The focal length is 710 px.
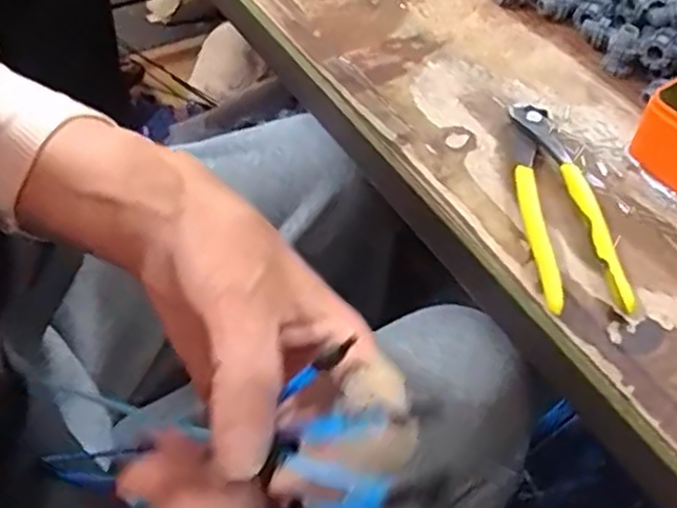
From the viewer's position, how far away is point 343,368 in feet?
0.859

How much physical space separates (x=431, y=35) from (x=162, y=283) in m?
0.335

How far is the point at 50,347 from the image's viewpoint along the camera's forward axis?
0.488 metres

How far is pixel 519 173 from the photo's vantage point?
1.422ft

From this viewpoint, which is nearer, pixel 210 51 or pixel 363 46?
pixel 363 46

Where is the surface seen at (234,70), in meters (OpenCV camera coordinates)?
(-0.218, -0.392, 1.530)

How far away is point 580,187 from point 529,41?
0.558 feet

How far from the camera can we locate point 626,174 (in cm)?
45.0

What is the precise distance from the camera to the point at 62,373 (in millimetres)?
483

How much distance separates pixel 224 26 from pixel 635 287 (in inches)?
51.83

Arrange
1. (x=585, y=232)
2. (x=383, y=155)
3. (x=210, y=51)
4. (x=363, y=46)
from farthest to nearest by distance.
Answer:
1. (x=210, y=51)
2. (x=363, y=46)
3. (x=383, y=155)
4. (x=585, y=232)

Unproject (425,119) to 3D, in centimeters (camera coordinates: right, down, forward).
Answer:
(5.9, -9.1, 47.2)

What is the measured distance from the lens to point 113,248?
1.063 ft

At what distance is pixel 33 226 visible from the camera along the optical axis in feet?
1.165

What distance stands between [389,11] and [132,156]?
0.305 metres

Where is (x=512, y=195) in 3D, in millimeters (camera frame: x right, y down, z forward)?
(109, -37, 431)

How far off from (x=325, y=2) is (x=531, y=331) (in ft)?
1.026

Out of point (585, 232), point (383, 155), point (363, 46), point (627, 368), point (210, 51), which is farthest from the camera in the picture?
point (210, 51)

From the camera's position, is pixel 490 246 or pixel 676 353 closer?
pixel 676 353

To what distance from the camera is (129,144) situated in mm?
334

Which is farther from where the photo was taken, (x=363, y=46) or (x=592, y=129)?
(x=363, y=46)

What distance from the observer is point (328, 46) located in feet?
1.705

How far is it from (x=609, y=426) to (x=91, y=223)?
274mm
